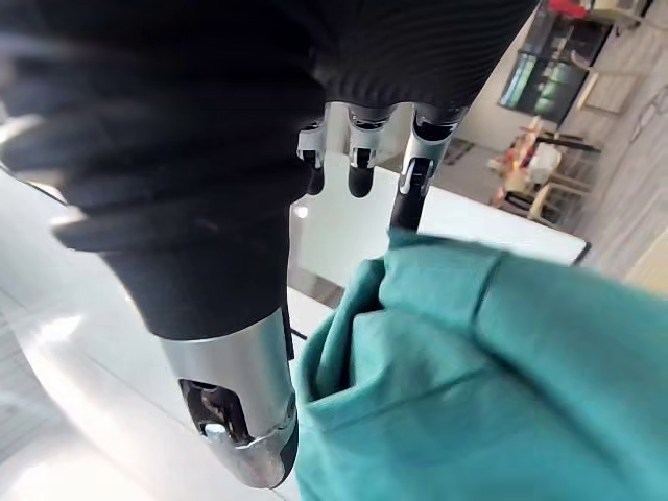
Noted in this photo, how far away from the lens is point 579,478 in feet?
0.275

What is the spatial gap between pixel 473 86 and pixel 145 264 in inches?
3.72

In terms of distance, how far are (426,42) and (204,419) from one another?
0.328 ft

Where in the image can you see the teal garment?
(470, 365)

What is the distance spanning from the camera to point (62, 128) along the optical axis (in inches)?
1.65

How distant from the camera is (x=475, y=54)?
7.4 cm

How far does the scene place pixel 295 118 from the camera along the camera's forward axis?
5.5cm

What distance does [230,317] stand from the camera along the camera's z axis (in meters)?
0.068

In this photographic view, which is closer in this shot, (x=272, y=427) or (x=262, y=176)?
(x=262, y=176)

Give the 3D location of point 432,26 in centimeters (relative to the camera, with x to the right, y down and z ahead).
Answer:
(2.1, -4.6, 6.2)

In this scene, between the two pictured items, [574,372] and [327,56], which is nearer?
[327,56]

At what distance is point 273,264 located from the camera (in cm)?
6.8

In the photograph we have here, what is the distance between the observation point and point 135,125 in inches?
1.64

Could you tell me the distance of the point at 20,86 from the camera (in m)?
0.041

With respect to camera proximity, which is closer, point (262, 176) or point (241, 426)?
point (262, 176)

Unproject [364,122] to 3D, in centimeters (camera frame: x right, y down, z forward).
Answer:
(1.7, -6.1, 13.9)

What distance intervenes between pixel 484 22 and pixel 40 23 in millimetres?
72

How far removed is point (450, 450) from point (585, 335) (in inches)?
2.04
